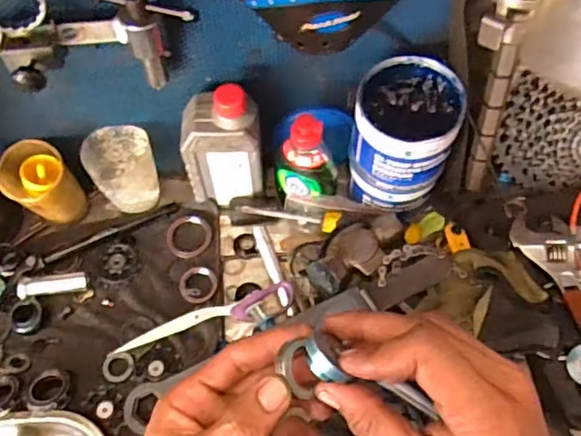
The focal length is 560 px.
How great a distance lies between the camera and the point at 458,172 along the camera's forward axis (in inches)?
23.75

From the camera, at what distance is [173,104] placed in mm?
595

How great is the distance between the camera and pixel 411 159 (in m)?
0.514

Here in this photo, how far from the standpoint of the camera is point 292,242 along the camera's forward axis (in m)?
0.637

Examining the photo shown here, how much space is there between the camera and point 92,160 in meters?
0.630

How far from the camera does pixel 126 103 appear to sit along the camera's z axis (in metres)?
0.595

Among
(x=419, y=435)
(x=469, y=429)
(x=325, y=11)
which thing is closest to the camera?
(x=469, y=429)

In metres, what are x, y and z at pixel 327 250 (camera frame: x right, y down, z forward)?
(0.040, 0.035, 0.603)

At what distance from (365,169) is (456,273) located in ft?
0.454

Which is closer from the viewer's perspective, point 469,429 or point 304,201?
point 469,429

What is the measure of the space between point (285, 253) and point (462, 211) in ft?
0.684

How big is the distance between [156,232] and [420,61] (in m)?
0.349

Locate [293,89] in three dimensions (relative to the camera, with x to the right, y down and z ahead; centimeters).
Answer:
(0.3, -14.0, 60.9)

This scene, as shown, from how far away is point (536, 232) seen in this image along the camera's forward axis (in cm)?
61.9

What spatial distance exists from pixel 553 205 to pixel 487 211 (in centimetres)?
7.5

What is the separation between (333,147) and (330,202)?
0.064 metres

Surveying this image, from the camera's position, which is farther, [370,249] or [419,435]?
[370,249]

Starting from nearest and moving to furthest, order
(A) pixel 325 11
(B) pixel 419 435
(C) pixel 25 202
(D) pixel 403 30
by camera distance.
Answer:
(B) pixel 419 435, (A) pixel 325 11, (D) pixel 403 30, (C) pixel 25 202

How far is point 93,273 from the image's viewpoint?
2.071 feet

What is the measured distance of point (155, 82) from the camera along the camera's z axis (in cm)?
53.2

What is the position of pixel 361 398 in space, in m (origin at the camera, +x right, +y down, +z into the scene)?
(0.035, 0.091, 0.278)

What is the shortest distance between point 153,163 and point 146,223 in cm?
7.6

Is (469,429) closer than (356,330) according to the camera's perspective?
Yes
